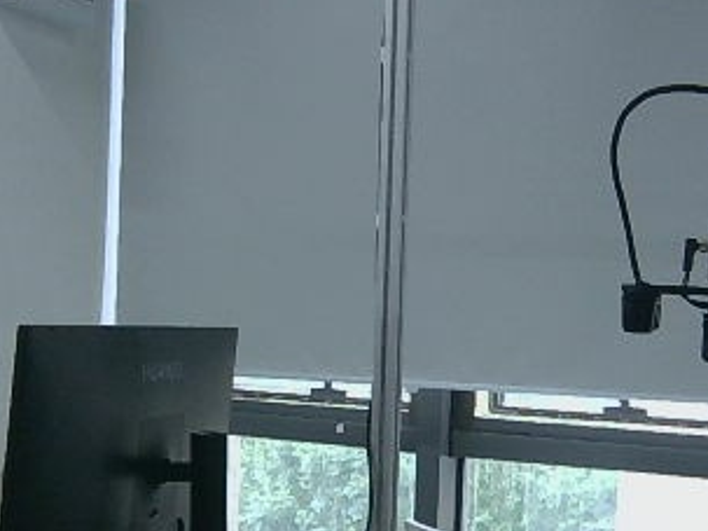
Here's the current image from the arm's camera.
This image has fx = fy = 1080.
Query: farther from camera: the spot at pixel column 167, row 153 than the spot at pixel column 19, row 246?
Result: yes
Query: Which of these two is further from the camera: the spot at pixel column 139, row 391, the spot at pixel column 643, row 10?
Result: the spot at pixel column 643, row 10
Query: Is the spot at pixel column 185, row 239 at less than 20 feet from the camera?
Result: yes
